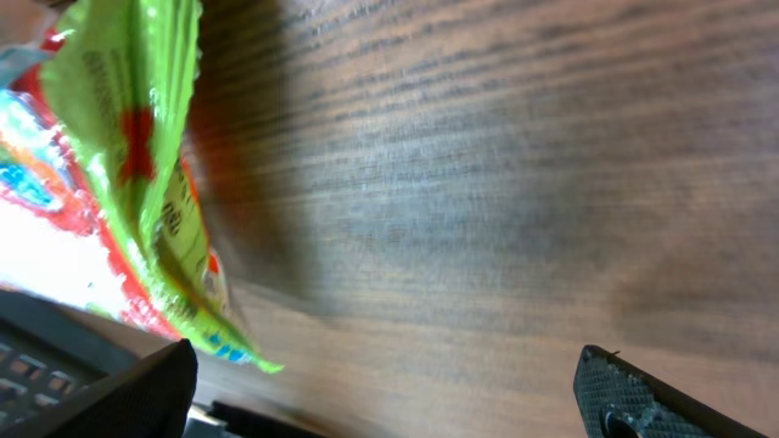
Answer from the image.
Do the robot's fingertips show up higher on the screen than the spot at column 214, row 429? yes
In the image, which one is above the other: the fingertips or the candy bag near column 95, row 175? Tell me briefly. The candy bag near column 95, row 175 appears above the fingertips in the image.
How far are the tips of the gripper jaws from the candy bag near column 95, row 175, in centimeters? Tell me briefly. roughly 7.2 cm
